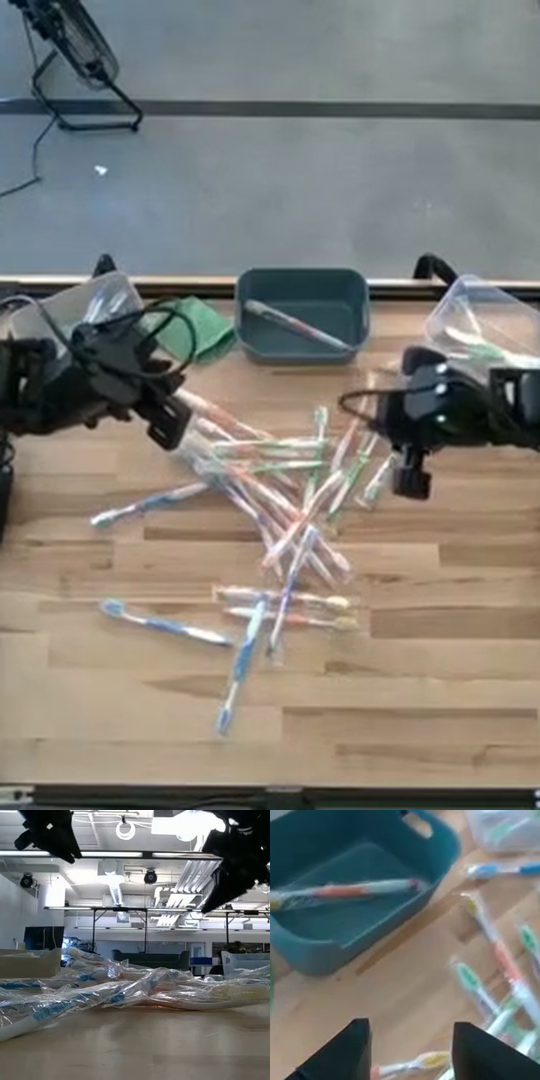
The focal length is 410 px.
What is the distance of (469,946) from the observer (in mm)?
438

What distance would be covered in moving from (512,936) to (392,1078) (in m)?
0.209

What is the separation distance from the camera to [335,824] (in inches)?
17.62

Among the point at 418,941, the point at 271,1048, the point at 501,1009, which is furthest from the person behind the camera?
the point at 418,941

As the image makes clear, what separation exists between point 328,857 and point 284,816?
0.081 metres

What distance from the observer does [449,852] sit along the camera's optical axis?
0.415m

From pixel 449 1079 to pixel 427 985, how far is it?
0.096 meters

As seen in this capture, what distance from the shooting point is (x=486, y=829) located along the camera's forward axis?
0.525m

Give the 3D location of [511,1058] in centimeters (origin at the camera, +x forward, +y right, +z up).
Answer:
(8.0, 2.0, -2.2)

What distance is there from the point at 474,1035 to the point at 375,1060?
27.4 centimetres

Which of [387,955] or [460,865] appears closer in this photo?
[387,955]

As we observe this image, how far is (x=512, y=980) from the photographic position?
0.415 m

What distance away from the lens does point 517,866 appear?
509 mm

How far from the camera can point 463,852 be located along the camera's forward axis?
0.520m

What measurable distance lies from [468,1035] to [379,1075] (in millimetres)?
265

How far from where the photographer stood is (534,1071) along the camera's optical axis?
74 mm

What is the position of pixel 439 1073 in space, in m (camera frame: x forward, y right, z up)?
(0.349, 0.029, -0.110)

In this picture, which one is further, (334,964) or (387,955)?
(387,955)

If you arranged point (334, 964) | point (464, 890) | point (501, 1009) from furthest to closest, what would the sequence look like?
point (464, 890) → point (501, 1009) → point (334, 964)

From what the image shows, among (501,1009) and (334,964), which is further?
(501,1009)

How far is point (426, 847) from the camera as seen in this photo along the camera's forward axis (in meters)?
0.444

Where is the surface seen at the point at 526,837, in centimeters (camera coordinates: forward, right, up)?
(53.1, 14.9, 13.2)

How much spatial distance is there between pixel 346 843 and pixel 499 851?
19.2 centimetres
